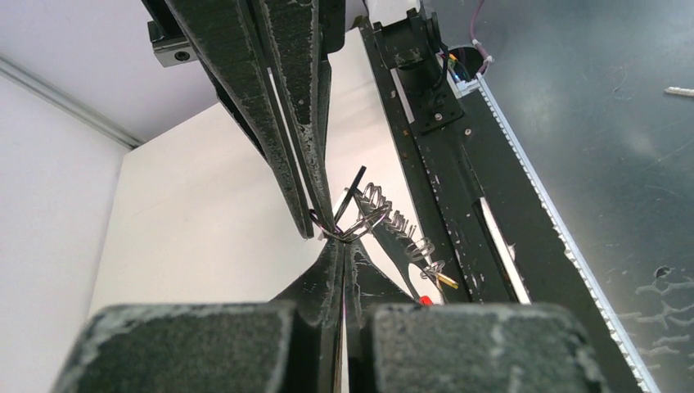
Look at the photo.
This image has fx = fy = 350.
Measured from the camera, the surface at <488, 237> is 44 cm away.
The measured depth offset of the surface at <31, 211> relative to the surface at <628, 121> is 28 cm.
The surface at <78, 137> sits 85 cm from the camera.
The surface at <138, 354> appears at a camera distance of 3 cm.
